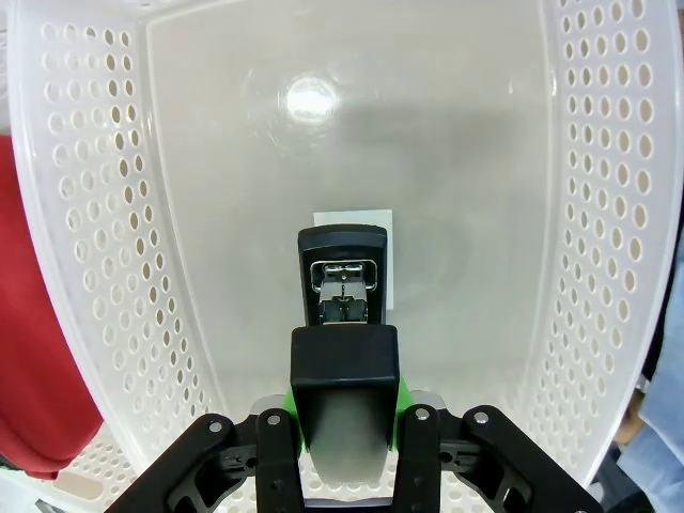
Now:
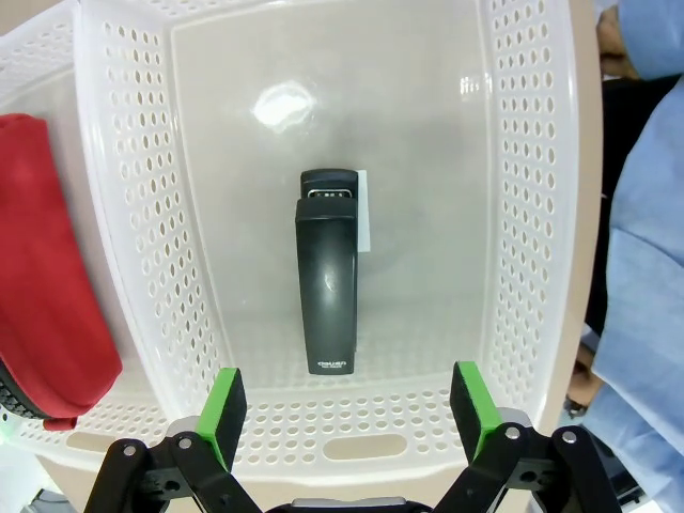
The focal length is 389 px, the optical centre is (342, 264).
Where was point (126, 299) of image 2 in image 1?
[89, 375]
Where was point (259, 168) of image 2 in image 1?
[255, 200]
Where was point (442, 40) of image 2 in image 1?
[496, 39]
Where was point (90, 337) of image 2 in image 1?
[69, 382]
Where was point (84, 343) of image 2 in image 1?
[63, 390]
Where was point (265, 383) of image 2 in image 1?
hidden
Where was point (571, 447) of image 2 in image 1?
on the gripper
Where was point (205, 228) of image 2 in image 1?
[192, 270]
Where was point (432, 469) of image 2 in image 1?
out of view
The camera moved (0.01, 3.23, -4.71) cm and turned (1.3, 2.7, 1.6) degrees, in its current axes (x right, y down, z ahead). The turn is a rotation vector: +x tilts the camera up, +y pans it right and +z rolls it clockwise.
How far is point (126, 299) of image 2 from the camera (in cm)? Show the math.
Same point in image 1: (89, 375)
Lens distortion: too large to triangulate
Depth ≈ 16.8 cm
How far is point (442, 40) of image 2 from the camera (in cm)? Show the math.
Same point in image 1: (496, 39)
Lens distortion: too large to triangulate
Depth ≈ 19.1 cm
